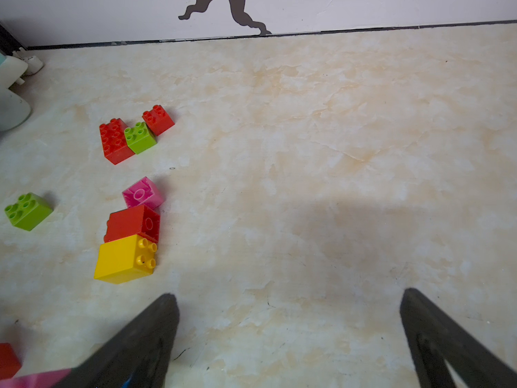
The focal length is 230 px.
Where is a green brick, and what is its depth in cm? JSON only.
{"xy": [25, 214], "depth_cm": 28.3}
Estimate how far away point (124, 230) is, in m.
0.24
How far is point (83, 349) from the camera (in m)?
0.22
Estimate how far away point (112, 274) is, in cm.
22.6
